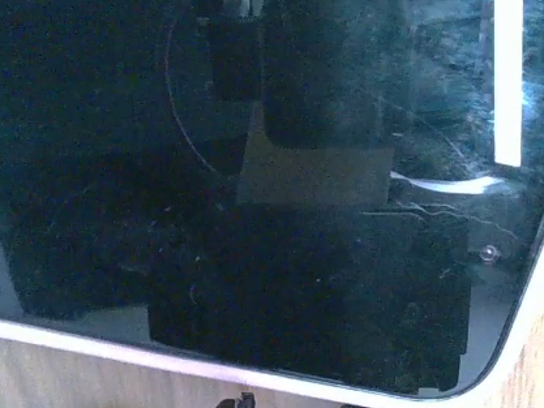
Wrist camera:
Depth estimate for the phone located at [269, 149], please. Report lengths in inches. Its depth is about 3 inches.
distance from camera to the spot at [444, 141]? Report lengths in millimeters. Depth: 77 millimeters.
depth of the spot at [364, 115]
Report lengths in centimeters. Roughly 8 centimeters.
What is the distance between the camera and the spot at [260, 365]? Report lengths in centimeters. 9 centimeters.
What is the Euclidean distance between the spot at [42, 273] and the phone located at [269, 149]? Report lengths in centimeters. Somewhere around 4 centimeters.
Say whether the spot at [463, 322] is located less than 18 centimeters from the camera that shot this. Yes.
